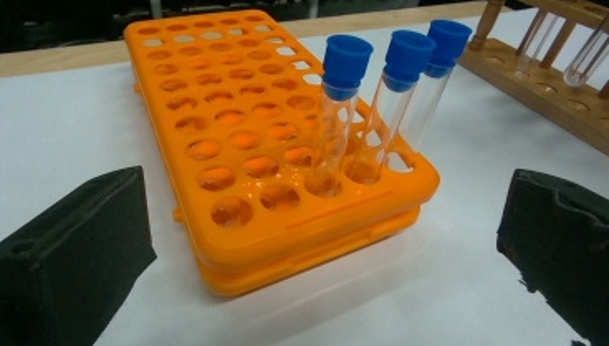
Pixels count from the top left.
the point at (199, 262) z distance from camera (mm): 163
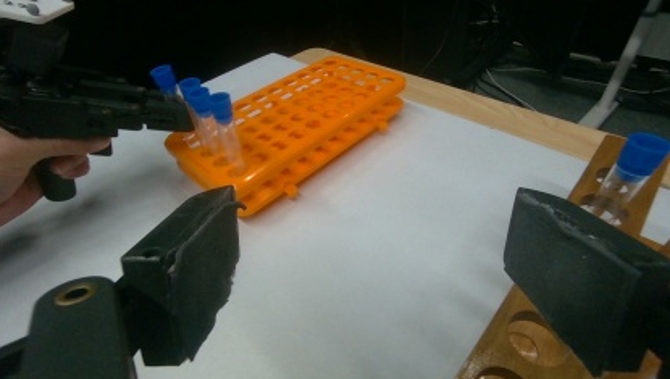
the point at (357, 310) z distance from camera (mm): 245
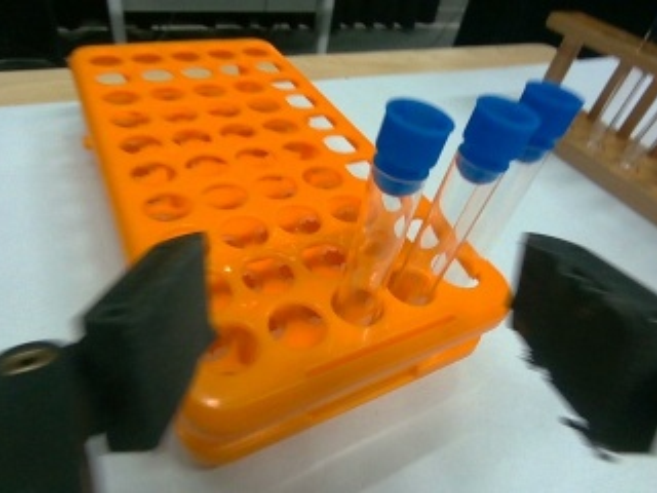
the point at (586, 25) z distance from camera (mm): 322
